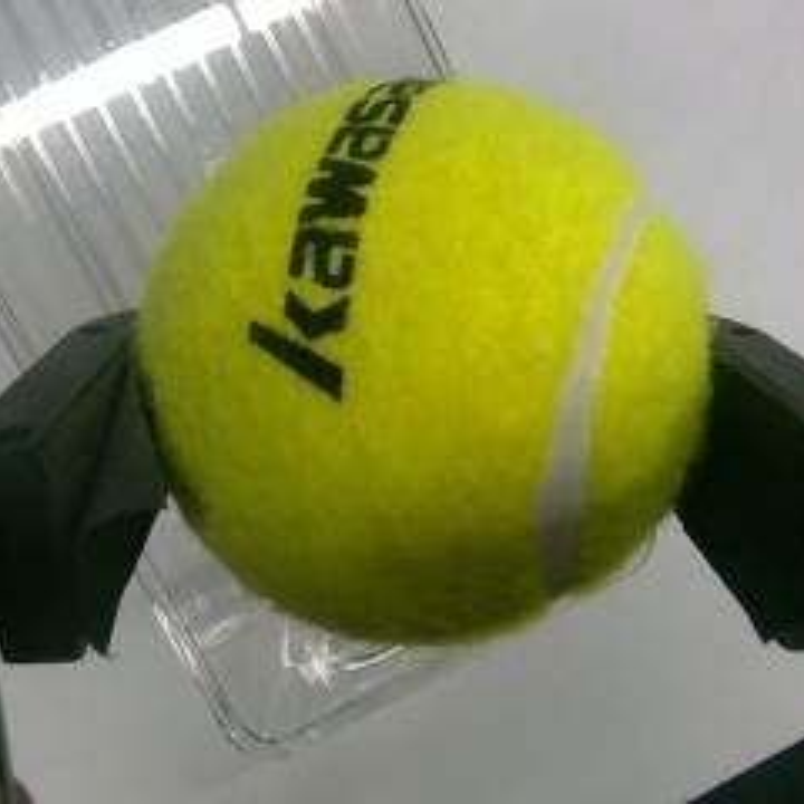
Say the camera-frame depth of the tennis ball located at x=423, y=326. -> Estimated at 2.8 in.
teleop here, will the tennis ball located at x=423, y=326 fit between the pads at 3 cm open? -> No.
